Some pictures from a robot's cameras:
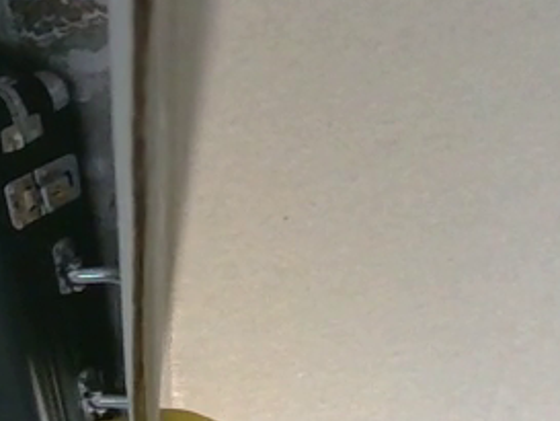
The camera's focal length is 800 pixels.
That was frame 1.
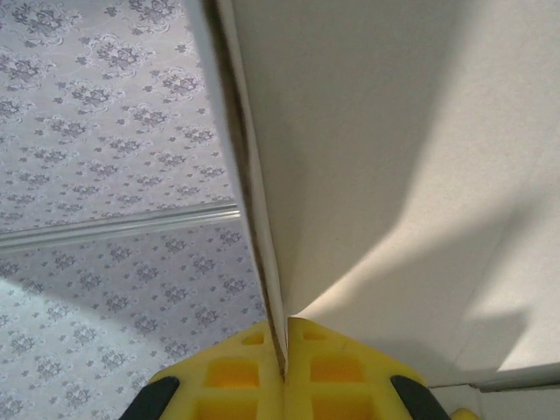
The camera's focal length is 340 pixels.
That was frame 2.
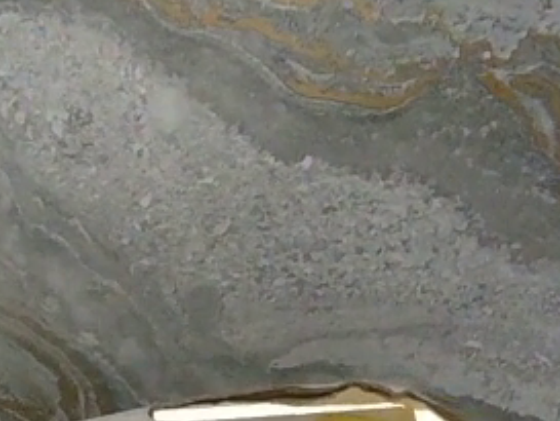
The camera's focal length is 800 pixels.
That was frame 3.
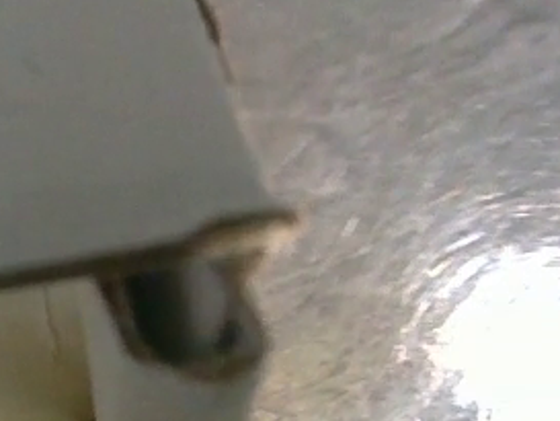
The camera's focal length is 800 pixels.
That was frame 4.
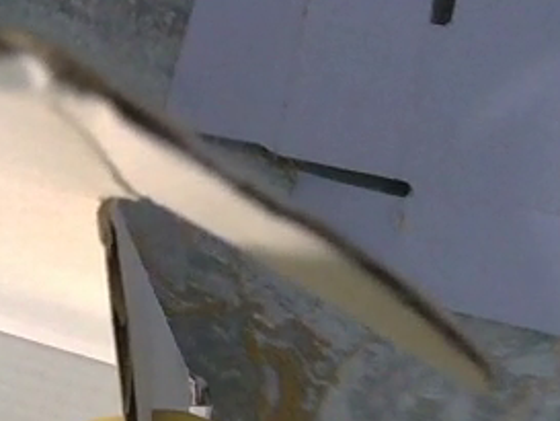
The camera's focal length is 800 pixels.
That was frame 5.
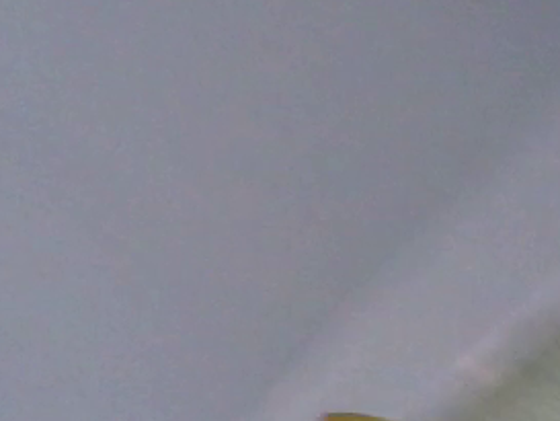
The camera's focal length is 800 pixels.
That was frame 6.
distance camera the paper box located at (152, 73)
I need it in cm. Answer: Roughly 18.4 cm
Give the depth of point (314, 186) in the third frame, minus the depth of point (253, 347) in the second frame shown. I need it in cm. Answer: 13.0 cm
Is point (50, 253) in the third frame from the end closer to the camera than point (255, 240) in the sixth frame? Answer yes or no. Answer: Yes
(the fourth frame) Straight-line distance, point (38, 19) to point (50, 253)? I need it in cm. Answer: Roughly 1.4 cm
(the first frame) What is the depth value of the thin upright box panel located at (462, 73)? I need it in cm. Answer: Roughly 10.4 cm
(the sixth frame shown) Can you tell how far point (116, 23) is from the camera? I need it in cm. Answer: Roughly 18.3 cm
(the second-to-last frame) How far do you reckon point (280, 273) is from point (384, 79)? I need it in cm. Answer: Roughly 5.7 cm
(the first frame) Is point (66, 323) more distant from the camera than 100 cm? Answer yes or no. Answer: No
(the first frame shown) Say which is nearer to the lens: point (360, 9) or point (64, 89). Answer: Point (360, 9)
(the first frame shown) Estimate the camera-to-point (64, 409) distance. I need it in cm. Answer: Roughly 46.5 cm
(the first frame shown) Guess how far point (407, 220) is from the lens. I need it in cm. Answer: Roughly 11.5 cm
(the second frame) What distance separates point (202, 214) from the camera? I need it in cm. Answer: Roughly 82.1 cm
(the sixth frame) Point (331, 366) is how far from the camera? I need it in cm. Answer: Roughly 19.3 cm
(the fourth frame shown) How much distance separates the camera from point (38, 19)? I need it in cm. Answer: Roughly 4.4 cm
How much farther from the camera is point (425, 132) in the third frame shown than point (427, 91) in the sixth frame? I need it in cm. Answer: 3.3 cm
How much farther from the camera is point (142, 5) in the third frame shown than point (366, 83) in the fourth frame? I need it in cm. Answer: 14.2 cm
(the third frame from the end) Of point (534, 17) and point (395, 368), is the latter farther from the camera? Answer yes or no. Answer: Yes
